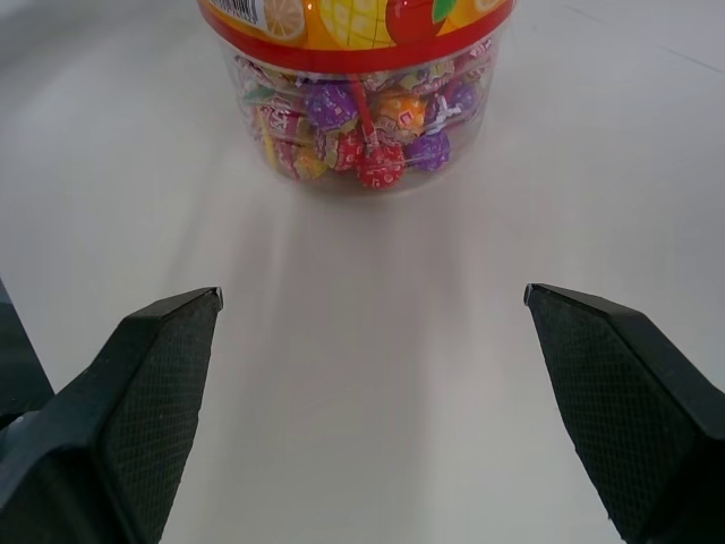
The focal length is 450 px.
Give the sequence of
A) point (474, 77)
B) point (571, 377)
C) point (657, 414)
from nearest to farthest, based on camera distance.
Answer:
point (657, 414) → point (571, 377) → point (474, 77)

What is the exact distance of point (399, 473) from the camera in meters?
0.17

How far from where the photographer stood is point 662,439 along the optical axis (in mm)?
61

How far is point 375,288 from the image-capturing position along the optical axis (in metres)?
0.21

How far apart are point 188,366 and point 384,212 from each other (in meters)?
0.17

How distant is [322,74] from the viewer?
0.557 ft

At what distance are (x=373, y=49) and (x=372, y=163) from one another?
0.06 m

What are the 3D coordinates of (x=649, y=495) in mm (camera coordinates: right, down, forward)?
(42, 32, 62)

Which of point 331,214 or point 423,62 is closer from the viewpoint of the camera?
point 423,62

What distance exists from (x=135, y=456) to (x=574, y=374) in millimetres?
75

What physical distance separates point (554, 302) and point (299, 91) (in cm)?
13.7

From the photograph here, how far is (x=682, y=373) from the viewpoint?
63mm

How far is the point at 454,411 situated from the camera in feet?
0.58

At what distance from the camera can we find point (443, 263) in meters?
0.22

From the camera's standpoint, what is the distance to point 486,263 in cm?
21.6

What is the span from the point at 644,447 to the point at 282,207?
8.07 inches

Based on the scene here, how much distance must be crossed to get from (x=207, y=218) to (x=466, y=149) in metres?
0.15

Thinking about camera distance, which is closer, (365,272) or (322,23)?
(322,23)

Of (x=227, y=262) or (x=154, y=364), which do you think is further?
(x=227, y=262)

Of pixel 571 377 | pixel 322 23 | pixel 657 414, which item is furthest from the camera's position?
pixel 322 23

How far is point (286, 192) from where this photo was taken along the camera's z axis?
24.8 centimetres

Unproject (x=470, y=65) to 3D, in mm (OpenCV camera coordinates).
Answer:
(49, -86, 185)

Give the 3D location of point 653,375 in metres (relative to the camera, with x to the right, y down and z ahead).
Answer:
(0.043, 0.015, 0.063)
